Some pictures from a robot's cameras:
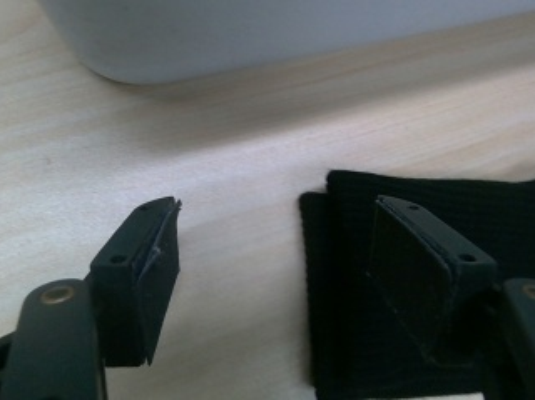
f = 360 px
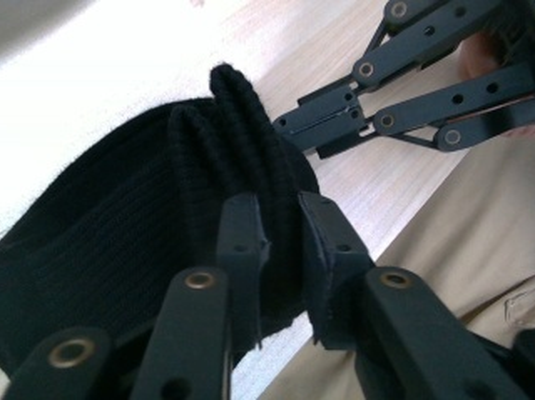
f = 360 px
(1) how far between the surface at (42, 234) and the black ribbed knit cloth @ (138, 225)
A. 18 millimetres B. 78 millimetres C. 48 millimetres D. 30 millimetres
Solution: D
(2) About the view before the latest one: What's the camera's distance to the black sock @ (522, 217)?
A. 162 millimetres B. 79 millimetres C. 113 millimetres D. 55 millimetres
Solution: A
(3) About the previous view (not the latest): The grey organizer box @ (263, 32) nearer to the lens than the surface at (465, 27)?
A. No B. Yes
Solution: B
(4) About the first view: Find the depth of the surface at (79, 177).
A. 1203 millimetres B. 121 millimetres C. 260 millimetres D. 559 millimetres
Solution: B
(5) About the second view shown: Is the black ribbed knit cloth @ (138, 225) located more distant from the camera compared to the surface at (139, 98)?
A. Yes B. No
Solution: B
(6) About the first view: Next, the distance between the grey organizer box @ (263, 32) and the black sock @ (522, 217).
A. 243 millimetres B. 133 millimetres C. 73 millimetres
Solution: B
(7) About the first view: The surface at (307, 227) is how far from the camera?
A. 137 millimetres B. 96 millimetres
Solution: A
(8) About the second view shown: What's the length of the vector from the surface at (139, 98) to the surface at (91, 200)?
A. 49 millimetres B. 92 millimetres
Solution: A
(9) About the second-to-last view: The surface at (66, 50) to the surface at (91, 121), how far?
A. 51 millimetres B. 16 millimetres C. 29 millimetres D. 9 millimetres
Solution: C
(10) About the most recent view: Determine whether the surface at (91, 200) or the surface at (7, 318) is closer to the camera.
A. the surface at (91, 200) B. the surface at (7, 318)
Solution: B
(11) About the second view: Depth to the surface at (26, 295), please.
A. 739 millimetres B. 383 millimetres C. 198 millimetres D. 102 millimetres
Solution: D
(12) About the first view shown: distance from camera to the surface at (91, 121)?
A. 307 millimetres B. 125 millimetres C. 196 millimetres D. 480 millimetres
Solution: B
